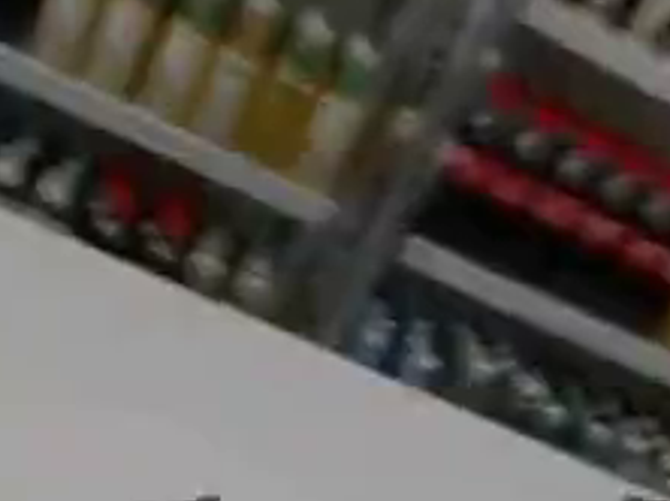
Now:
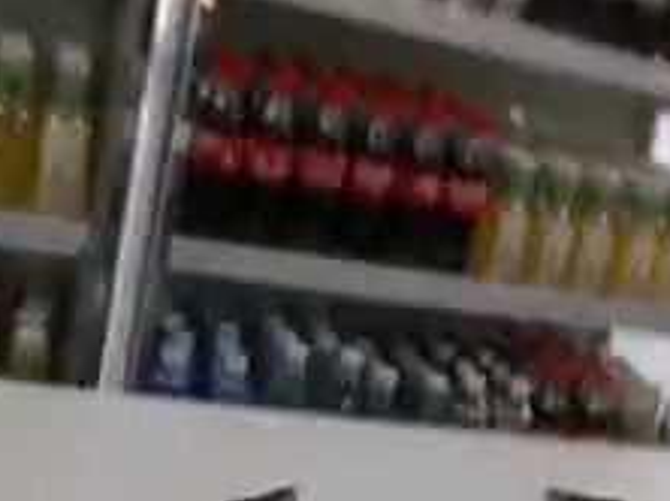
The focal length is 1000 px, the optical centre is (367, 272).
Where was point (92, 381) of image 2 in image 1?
[301, 332]
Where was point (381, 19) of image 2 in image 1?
[648, 85]
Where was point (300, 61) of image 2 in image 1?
[558, 103]
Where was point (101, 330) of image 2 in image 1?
[322, 297]
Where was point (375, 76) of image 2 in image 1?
[621, 135]
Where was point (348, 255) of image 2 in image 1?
[552, 292]
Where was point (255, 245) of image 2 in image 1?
[473, 260]
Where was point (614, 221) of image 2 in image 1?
out of view
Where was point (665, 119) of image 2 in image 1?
out of view
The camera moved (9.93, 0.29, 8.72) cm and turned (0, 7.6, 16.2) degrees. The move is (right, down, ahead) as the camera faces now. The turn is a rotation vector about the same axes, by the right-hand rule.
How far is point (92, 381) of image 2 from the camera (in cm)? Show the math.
In image 1: (301, 332)
Lens distortion: small
With the camera's turn undone = (301, 332) rotated by (0, -7.6, -16.2) degrees = (187, 368)
Shift in x = 187 - 92 = 95 px
Pixels from centre = 187 - 367 = -180 px
Depth = (focal length * move right - pixels from centre * move ahead) / shift = (1000 * 9.93 - (-180) * 8.72) / 95 = (9930 - (-1569.6)) / 95 = 11499.6 / 95 = 121.0 cm
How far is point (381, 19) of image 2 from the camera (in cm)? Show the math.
In image 1: (648, 85)
Lens distortion: small
With the camera's turn undone = (648, 85) rotated by (0, -7.6, -16.2) degrees = (450, 39)
Shift in x = 450 - 381 = 69 px
Pixels from centre = 450 - 367 = 83 px
Depth = (focal length * move right - pixels from centre * move ahead) / shift = (1000 * 9.93 - 83 * 8.72) / 69 = (9930 - 723.76) / 69 = 9206.24 / 69 = 133.4 cm
